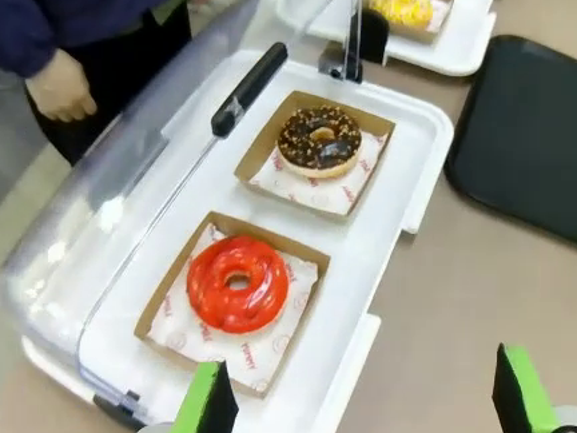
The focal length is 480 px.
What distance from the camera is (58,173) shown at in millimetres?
1714

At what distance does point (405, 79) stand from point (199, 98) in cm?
35.6

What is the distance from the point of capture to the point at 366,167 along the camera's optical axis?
53.4 centimetres

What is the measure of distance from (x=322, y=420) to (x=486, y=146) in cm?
37.8

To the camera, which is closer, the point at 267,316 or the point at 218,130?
the point at 218,130

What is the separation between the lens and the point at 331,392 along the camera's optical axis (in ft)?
1.30

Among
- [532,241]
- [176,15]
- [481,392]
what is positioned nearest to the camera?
[481,392]

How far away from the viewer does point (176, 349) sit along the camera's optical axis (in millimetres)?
431

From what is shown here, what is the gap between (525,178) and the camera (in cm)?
52.7

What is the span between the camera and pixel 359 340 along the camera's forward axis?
0.42 metres

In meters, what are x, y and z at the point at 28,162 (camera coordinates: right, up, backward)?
(-1.051, 0.217, -1.758)

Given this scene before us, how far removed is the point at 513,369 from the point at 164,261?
16.26 inches

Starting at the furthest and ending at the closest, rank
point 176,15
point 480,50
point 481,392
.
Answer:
point 176,15, point 480,50, point 481,392

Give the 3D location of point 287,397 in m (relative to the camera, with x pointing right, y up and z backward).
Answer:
(-0.002, -0.160, -0.408)

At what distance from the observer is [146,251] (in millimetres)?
489

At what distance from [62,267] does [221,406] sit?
0.761 feet

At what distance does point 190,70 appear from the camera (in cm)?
39.7

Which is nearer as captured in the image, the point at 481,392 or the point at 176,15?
the point at 481,392

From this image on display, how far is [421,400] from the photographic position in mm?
403

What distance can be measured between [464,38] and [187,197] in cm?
47.2

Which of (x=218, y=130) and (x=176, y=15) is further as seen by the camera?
(x=176, y=15)

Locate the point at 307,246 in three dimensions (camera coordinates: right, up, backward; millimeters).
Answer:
(18, -29, -463)

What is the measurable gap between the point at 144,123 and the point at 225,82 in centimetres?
7.2
